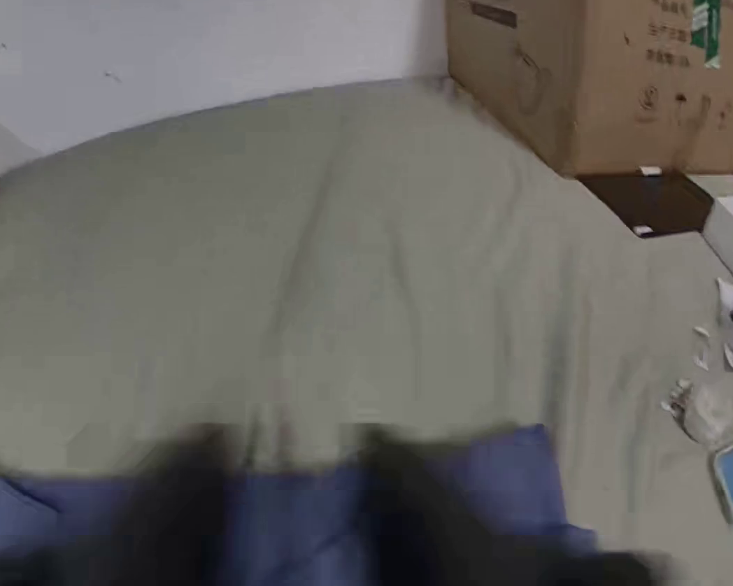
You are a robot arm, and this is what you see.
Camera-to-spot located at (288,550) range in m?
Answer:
0.22
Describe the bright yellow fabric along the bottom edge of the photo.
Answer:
The fabric along the bottom edge is blue, not bright yellow.
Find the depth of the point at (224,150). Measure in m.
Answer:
0.71
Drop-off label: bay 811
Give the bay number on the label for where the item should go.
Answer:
Bay 811
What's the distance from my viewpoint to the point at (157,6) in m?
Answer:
0.73
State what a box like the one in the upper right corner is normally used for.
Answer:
It is normally used for packing, storing or shipping goods.
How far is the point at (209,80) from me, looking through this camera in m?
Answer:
0.90
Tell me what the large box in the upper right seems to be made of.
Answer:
It seems to be made of brown cardboard.
